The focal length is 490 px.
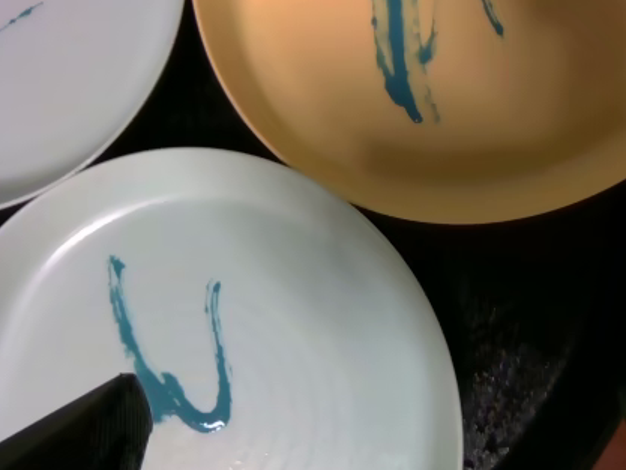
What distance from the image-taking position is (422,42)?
0.540 feet

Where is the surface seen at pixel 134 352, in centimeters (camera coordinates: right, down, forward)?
(-6.5, 4.3, 18.8)

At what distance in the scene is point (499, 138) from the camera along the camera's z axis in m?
0.157

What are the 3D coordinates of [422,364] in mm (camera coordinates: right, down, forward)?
(37, 44, 162)

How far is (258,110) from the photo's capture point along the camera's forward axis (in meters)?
0.169

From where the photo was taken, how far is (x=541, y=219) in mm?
168

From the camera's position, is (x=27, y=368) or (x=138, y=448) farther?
(x=27, y=368)

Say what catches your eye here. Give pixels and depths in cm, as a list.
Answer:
- yellow plate (527, 110): 15.4 cm

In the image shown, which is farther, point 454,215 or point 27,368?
point 27,368

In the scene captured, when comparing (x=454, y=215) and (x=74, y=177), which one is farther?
(x=74, y=177)

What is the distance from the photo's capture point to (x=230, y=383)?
0.592 ft

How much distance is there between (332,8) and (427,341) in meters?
0.121

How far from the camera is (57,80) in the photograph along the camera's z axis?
193mm

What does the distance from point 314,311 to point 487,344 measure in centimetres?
6.3

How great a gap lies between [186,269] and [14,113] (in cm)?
8.9

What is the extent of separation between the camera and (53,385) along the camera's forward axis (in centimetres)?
19.3

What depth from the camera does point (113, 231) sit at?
0.622 feet

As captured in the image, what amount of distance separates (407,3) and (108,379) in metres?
0.173
